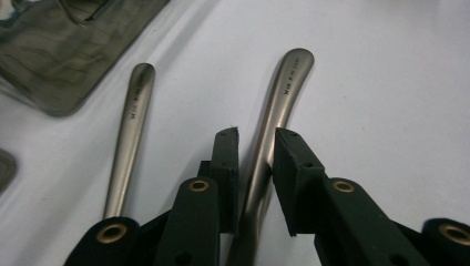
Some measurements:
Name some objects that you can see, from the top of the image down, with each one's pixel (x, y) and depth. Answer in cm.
silver metal handle: [297, 63]; 14.6 cm
silver metal handle: [141, 83]; 13.0 cm

